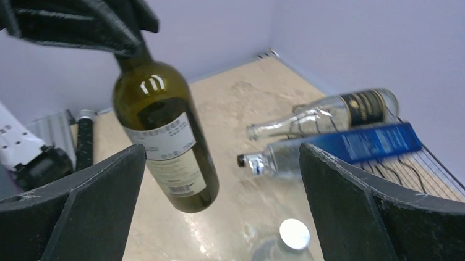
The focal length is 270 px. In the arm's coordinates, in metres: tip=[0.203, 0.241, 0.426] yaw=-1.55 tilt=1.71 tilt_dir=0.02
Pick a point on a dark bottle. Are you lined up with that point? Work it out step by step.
Dark bottle: pixel (155, 111)
Going straight down, the gripper lands: below the image
Offset right in the image ≈ -0.057 m
Offset up in the image ≈ 0.083 m
Image right, in the arm's axes = (cos(yaw), sin(yaw)) = (cos(-1.55), sin(-1.55)) = (0.021, -1.000)
Image up, in the arm's axes = (-sin(yaw), cos(yaw)) = (1.000, 0.021)
Move = offset right · image right + offset up · image up = -0.057 · (0.021, -1.000) + 0.083 · (1.000, 0.021) = (0.082, 0.059) m
Goal = tip + move = (0.203, 0.241) + (0.082, 0.059) = (0.285, 0.300) m
Distance to move = √(0.082² + 0.059²) = 0.101 m
Lined up (within 0.02 m)? 0.101 ≥ 0.02, so no
